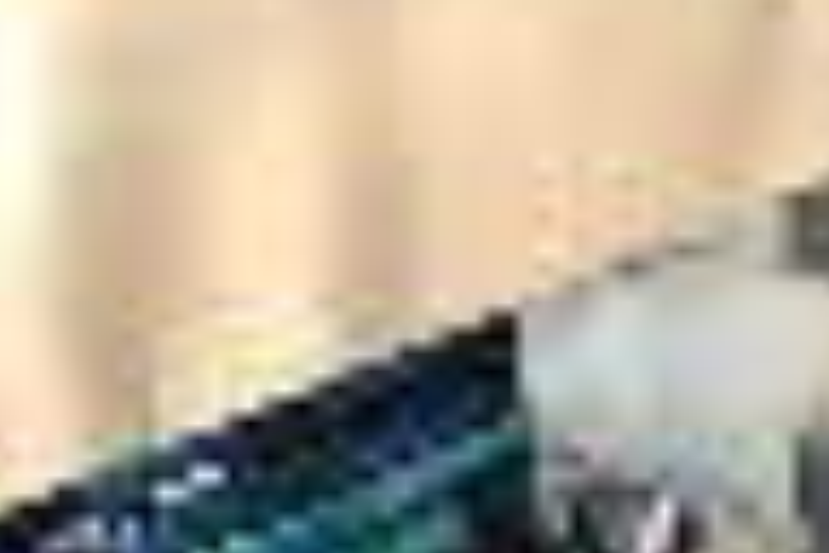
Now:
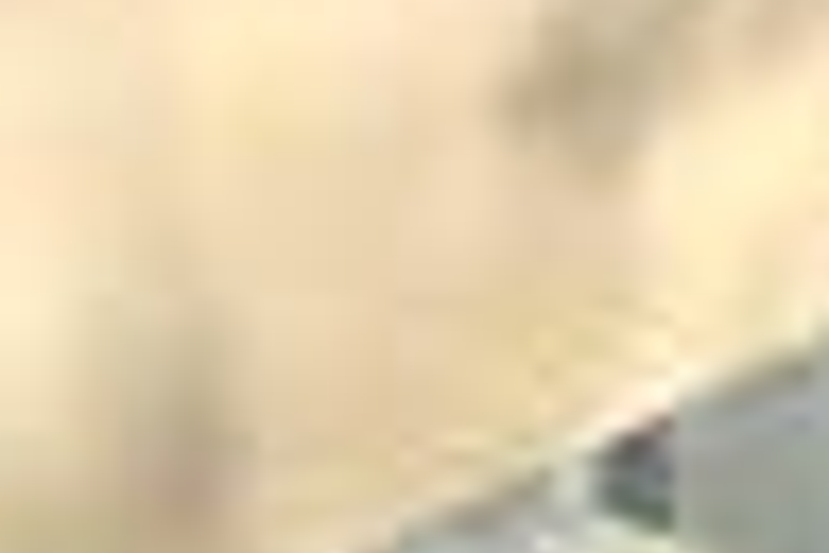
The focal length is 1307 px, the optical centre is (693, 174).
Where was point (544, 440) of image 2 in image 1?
[723, 192]
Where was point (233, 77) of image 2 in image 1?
out of view
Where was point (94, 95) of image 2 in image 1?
out of view
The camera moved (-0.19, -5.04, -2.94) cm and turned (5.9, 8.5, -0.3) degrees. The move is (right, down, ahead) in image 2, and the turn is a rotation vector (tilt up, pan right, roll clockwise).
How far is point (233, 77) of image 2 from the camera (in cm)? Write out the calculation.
Match in image 1: out of view, so can't triangulate
Depth by eye ≈ 39.1 cm
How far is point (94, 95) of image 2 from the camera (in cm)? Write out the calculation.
Match in image 1: out of view, so can't triangulate
Depth by eye ≈ 35.5 cm
